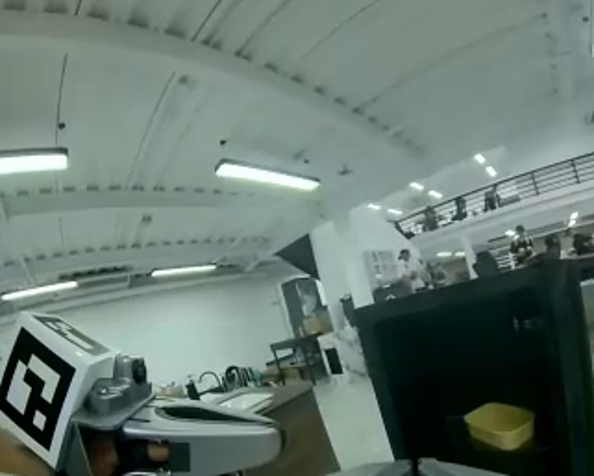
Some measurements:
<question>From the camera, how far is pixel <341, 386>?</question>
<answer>That's 381.0 centimeters.</answer>
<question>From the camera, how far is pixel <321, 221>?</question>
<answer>That's 499.9 centimeters.</answer>
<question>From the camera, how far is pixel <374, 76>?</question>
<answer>That's 239.6 centimeters.</answer>
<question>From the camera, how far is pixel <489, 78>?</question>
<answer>That's 230.3 centimeters.</answer>
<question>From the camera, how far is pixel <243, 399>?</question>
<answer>That's 141.1 centimeters.</answer>
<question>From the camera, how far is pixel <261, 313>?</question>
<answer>That's 606.7 centimeters.</answer>
